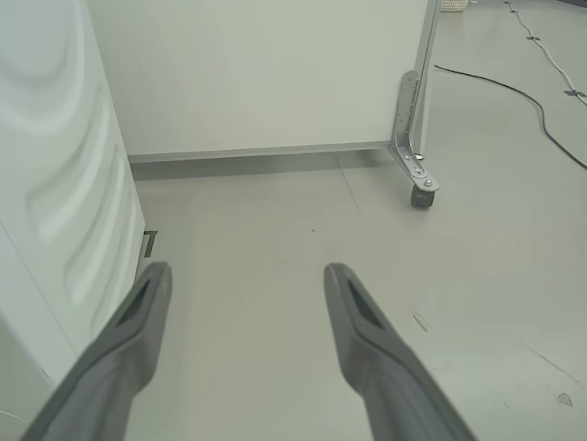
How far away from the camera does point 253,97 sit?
0.851m

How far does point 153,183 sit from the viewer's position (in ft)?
3.146

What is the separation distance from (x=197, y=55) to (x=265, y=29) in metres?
0.138

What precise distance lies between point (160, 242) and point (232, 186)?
0.255m

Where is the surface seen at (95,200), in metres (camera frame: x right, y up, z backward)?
(-0.268, 0.030, -0.504)

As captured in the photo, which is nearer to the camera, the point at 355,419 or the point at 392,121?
the point at 355,419

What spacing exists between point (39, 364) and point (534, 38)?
7.796 ft

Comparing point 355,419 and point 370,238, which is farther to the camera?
point 370,238

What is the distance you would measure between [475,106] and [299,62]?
0.791 meters

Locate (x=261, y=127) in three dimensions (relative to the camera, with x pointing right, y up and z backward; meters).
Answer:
(-0.076, 0.204, -0.890)

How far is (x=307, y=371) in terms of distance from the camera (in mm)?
555

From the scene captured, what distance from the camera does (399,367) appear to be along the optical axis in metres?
0.079

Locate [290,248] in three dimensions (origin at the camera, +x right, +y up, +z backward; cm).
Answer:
(-1.0, -5.3, -77.2)

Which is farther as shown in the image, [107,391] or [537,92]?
[537,92]

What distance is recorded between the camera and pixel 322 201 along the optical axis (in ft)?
2.982

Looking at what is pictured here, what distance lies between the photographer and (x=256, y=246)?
0.773 m

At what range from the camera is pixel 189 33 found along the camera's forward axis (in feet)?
2.487

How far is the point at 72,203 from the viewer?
0.421 meters

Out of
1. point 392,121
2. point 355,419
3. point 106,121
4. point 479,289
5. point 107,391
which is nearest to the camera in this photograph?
point 107,391

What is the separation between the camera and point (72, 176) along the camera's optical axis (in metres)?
0.432

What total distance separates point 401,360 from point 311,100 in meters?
0.844

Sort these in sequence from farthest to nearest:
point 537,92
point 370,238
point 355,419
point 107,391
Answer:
1. point 537,92
2. point 370,238
3. point 355,419
4. point 107,391

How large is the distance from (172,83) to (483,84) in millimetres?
1192
